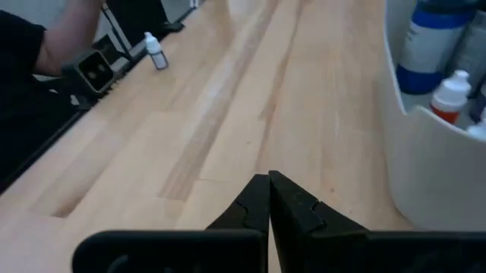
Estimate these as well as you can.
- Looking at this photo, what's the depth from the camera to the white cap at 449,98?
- 163 mm
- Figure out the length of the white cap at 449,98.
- 27 mm
